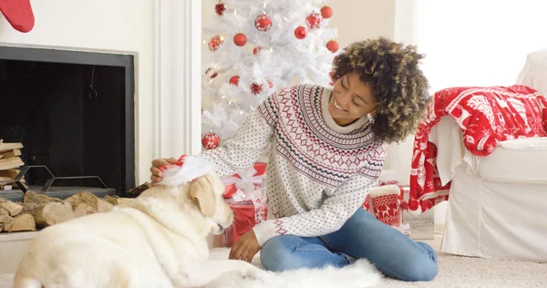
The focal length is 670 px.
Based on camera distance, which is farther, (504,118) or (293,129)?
(504,118)

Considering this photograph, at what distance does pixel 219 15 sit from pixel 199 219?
6.64ft

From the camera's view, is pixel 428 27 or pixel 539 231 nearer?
pixel 539 231

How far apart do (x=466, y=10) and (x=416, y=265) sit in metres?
2.34

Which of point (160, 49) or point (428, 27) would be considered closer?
point (160, 49)

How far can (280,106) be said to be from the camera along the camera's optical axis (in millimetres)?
2178

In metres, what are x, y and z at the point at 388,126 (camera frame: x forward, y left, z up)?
(2.07, -0.36, 0.05)

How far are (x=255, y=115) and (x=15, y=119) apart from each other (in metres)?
1.18

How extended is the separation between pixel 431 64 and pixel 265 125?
7.32 ft

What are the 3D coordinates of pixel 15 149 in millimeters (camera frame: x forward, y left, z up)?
(2666, 1028, -20)

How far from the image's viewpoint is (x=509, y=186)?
270cm

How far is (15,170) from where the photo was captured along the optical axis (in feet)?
8.58

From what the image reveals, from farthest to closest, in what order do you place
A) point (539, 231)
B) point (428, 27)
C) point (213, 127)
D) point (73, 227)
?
point (428, 27)
point (213, 127)
point (539, 231)
point (73, 227)

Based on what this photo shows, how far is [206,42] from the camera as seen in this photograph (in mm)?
4258

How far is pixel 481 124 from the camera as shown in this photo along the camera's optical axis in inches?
106

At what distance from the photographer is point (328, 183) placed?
85.3 inches

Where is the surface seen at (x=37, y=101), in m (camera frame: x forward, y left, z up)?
(2.83, 0.99, 0.18)

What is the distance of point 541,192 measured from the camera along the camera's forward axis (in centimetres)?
264

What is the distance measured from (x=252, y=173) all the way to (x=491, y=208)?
112 cm

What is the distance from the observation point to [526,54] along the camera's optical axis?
3857 mm

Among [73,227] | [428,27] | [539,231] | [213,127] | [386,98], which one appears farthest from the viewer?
[428,27]

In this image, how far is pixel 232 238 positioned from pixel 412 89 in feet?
4.01

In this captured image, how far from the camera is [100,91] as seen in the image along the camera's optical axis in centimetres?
279
